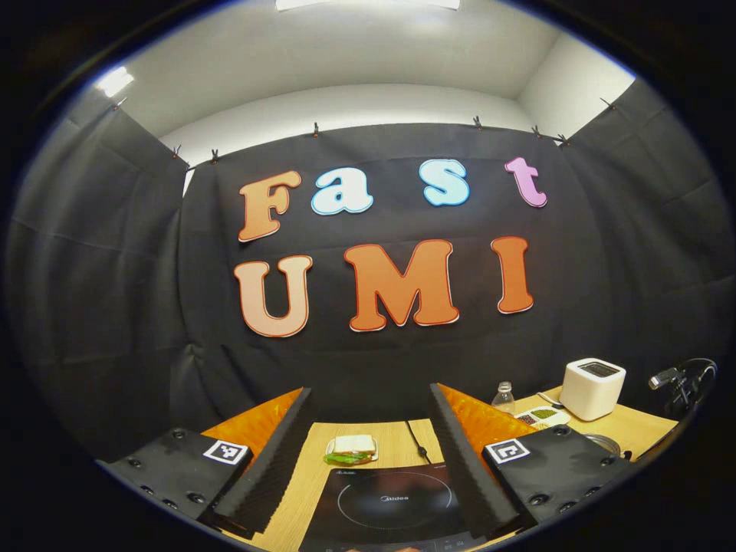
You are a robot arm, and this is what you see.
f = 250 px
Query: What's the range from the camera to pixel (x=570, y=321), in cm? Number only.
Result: 67.2
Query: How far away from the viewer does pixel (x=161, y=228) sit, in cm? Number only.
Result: 78.6
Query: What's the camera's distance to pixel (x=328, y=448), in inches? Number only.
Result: 19.0
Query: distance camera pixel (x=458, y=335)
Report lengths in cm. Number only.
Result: 71.3
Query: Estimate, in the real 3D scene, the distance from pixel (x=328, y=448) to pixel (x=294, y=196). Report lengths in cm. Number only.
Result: 102.1
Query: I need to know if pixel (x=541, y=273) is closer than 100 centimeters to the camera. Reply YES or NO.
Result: YES
